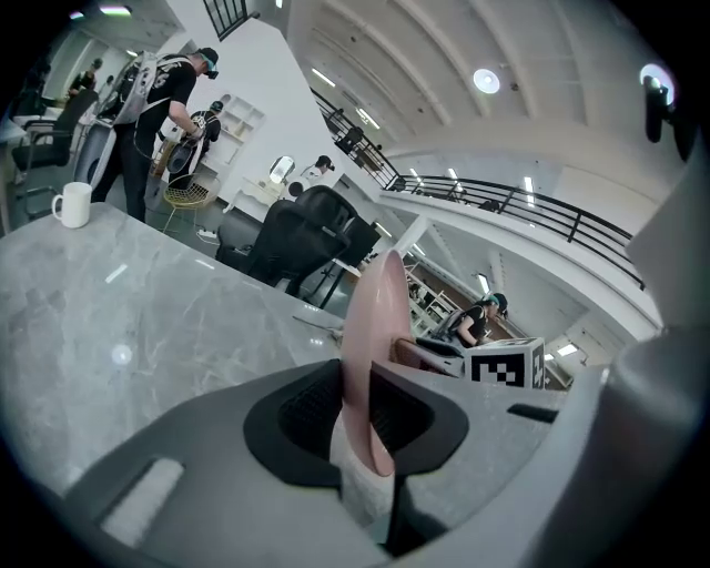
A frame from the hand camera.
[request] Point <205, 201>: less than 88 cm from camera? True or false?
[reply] false
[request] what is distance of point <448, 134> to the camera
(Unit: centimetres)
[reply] Roughly 383 cm.
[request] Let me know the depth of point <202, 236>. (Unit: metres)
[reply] 1.62 m or so.
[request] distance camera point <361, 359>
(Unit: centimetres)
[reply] Estimated at 9 cm.
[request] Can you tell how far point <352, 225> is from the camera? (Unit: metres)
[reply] Around 1.59 m.
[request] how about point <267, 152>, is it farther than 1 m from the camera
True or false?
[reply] true
